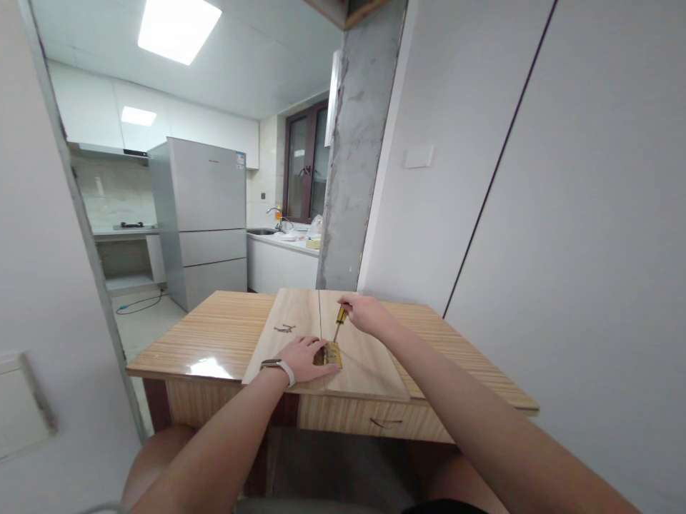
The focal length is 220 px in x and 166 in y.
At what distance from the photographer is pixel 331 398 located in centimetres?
49.5

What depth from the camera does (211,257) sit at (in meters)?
1.628

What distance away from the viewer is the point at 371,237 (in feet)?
3.544

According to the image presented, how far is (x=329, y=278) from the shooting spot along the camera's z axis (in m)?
1.240

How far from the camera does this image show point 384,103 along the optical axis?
2.763 feet

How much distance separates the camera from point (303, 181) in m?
2.211

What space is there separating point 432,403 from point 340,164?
1.068m

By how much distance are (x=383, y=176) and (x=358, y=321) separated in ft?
2.604

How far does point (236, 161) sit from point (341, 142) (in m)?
0.926

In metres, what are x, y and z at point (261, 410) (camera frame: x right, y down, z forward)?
(-0.121, 0.303, 0.318)

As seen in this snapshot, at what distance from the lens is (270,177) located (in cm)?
240.8

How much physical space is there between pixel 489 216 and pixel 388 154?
1.522 feet

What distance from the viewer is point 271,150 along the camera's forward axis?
2.275m

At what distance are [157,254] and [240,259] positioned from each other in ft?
2.731

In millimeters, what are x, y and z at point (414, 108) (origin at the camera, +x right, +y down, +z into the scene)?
(232, -673, 815)

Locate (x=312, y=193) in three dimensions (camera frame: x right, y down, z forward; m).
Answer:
(-0.318, -0.845, 2.198)

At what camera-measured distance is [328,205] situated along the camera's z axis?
1.109m

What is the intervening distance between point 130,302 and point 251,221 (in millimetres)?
1809
